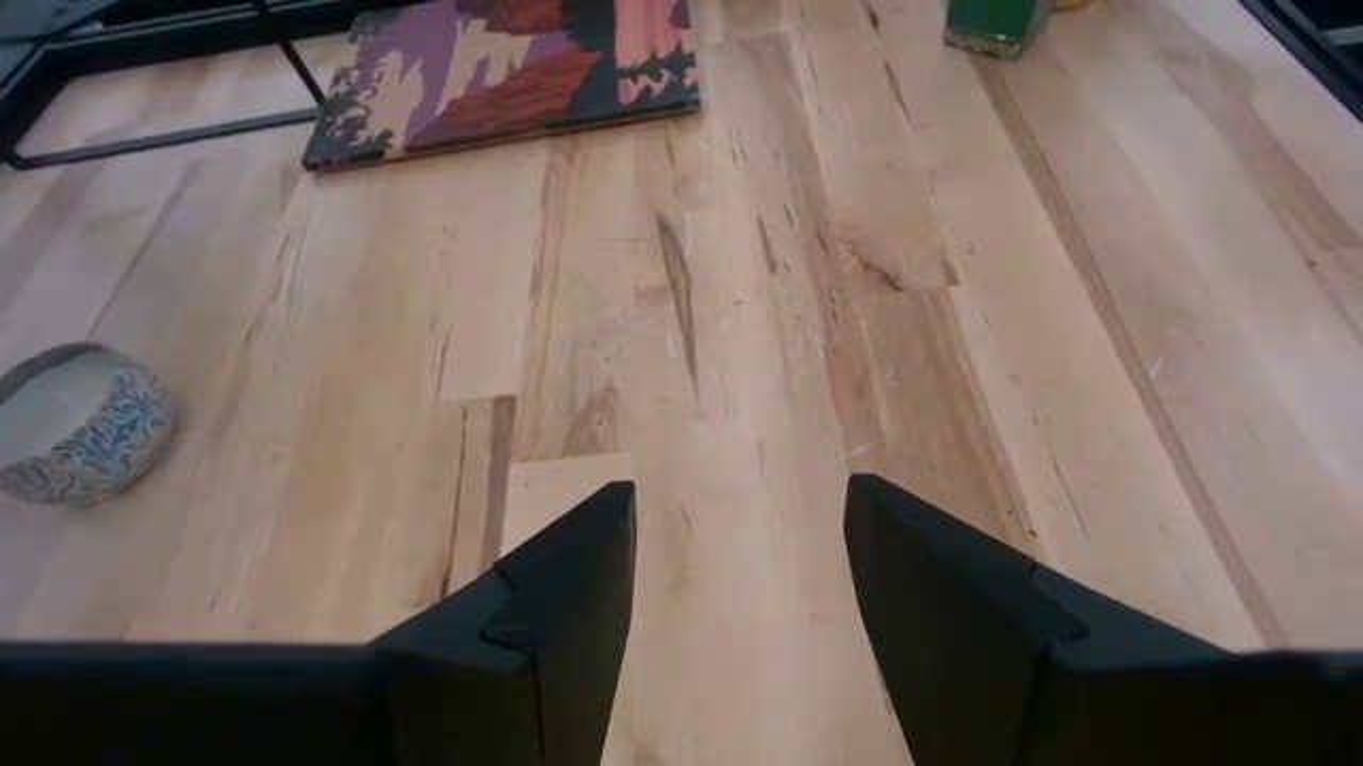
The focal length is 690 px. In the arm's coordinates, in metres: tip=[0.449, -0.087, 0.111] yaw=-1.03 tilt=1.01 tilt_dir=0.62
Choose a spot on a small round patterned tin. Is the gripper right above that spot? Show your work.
Small round patterned tin: at (88, 407)
Going straight down, the gripper lands at: (773, 693)
Gap right in the image ≈ -0.242 m
Gap up in the image ≈ 0.098 m
Image right, in the arm's axes = (cos(yaw), sin(yaw)) = (cos(-1.03), sin(-1.03)) = (0.515, -0.857)
Image up, in the arm's axes = (-sin(yaw), cos(yaw)) = (0.857, 0.515)
Move = gap right × image right + gap up × image up = -0.242 × (0.515, -0.857) + 0.098 × (0.857, 0.515) = (-0.041, 0.258) m
Target = tip + move = (0.449, -0.087) + (-0.041, 0.258) = (0.408, 0.171) m
Length of the move = √((-0.041)² + 0.258²) = 0.261 m
Lined up (within 0.02 m)? 0.261 ≥ 0.02, so no
